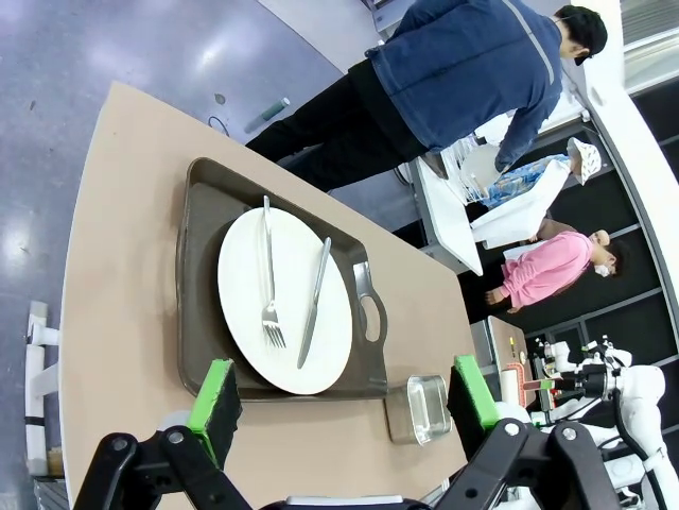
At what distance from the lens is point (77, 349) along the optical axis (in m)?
0.272

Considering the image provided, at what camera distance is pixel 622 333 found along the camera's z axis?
3309 millimetres

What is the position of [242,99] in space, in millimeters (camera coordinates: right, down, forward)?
(-602, -1005, 2218)

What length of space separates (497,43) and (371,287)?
0.803 meters

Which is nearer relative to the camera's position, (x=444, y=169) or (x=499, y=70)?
(x=499, y=70)

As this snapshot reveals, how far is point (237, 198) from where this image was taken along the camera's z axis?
500mm

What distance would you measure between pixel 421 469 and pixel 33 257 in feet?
4.263

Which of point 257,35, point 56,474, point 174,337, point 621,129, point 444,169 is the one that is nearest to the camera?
point 174,337

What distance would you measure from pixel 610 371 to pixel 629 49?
4372 millimetres

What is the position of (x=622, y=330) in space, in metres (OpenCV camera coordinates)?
(3.047, 0.755, 3.314)

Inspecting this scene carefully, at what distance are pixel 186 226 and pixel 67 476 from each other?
282 millimetres

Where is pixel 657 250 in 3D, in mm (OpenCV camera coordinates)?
(3411, -111, 3126)

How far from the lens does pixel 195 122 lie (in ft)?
1.591

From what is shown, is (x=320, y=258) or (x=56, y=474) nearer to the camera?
(x=320, y=258)

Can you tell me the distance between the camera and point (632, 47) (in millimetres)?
2952

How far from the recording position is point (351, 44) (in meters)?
3.498

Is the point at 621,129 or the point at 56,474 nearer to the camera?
the point at 56,474

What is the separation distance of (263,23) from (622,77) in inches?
158.98

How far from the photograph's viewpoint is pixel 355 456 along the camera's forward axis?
0.524 meters

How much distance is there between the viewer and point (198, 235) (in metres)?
0.429

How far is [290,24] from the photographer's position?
122.80 inches

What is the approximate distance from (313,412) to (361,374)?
0.448ft

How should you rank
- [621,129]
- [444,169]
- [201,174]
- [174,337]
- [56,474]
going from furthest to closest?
[621,129], [444,169], [56,474], [201,174], [174,337]
